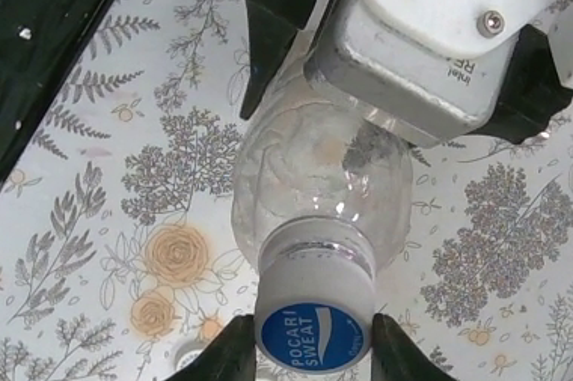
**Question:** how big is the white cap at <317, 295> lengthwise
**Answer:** 1.6 in

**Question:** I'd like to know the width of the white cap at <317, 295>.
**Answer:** 1.1 in

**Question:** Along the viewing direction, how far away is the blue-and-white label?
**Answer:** 5.5 in

